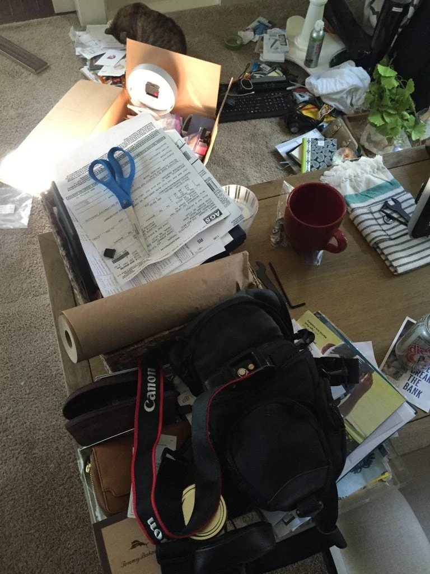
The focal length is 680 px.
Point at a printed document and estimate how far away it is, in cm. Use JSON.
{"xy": [156, 207], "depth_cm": 111.1}
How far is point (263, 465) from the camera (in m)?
0.826
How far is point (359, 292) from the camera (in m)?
1.090
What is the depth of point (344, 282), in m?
1.099
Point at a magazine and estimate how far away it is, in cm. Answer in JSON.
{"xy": [385, 426], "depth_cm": 96.6}
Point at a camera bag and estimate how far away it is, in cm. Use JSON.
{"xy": [243, 420], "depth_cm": 84.6}
